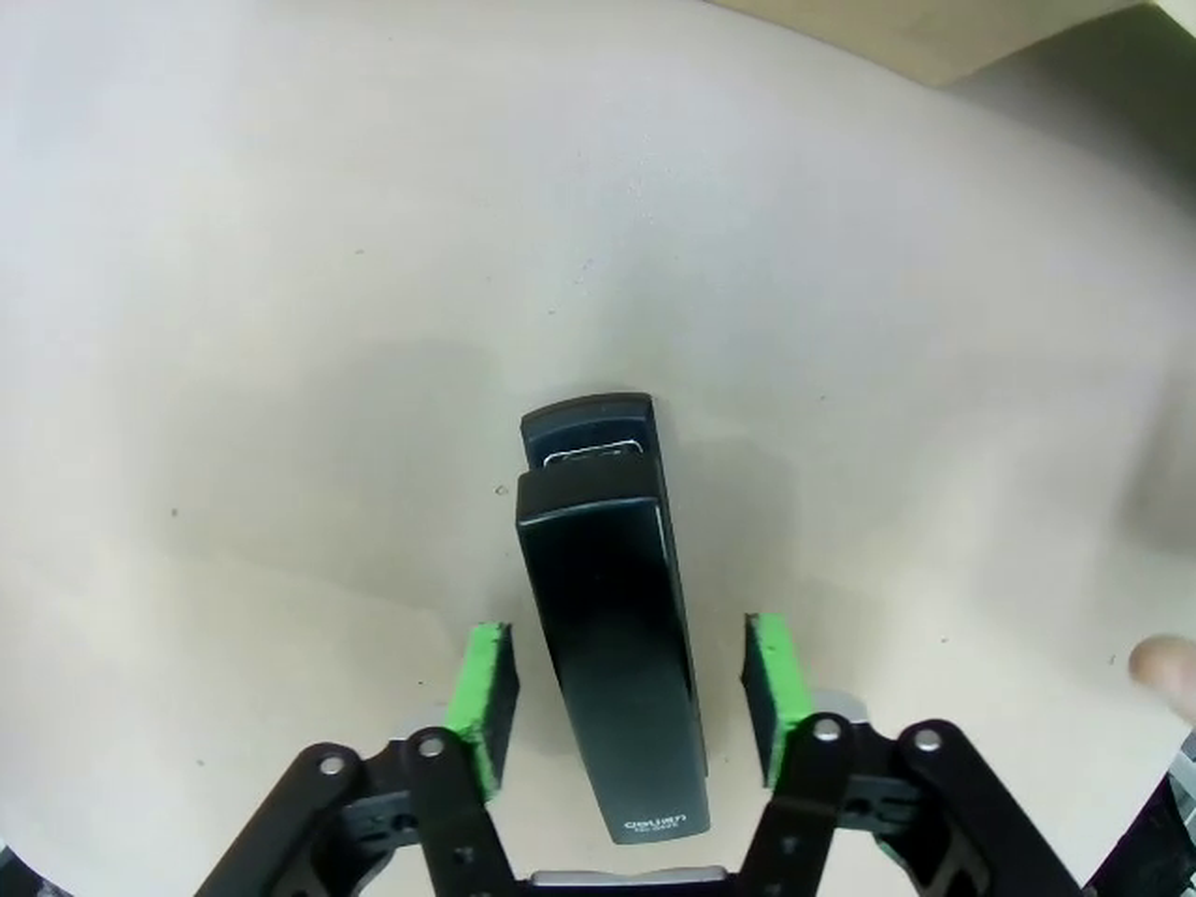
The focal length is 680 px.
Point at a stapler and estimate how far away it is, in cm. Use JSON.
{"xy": [610, 615], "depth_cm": 12.7}
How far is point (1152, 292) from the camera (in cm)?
15.6
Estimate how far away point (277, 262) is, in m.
0.158
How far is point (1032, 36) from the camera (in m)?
0.094
